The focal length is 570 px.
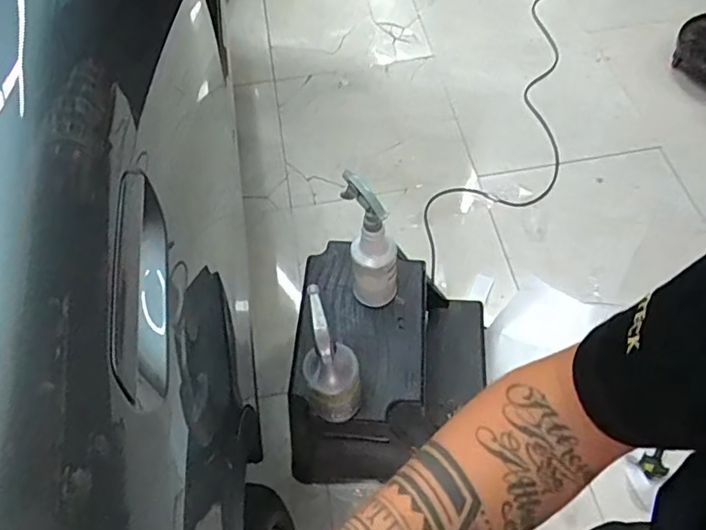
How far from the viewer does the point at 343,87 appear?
2.147 metres

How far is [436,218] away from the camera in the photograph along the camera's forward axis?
1.916 meters

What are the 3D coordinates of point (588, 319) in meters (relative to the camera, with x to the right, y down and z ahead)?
(0.674, 0.156, 1.627)

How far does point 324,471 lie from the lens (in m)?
1.373

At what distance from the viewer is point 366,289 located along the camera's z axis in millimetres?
1113

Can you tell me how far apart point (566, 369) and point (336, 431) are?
837 millimetres

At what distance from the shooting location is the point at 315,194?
6.494ft

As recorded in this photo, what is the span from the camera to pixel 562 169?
1911 millimetres

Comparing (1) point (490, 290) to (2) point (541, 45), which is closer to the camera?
(1) point (490, 290)

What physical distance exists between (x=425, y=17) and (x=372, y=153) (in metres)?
0.833

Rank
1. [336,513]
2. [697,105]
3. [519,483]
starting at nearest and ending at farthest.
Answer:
[519,483], [336,513], [697,105]

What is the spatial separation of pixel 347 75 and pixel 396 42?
14.29 inches

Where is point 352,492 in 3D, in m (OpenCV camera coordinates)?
(-0.001, 0.562, 1.400)

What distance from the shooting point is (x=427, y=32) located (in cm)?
236.4

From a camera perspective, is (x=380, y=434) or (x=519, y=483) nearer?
(x=519, y=483)

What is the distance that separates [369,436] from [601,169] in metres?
1.330

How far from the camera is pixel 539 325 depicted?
161.5 centimetres

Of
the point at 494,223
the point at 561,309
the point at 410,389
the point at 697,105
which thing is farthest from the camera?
the point at 697,105

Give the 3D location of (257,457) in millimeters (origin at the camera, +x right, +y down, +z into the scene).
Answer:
(-199, 398, 1177)

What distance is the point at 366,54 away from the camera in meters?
2.667

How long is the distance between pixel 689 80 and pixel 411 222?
49.20 inches

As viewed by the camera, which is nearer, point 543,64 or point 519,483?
point 519,483

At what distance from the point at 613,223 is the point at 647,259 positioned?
15.6 cm
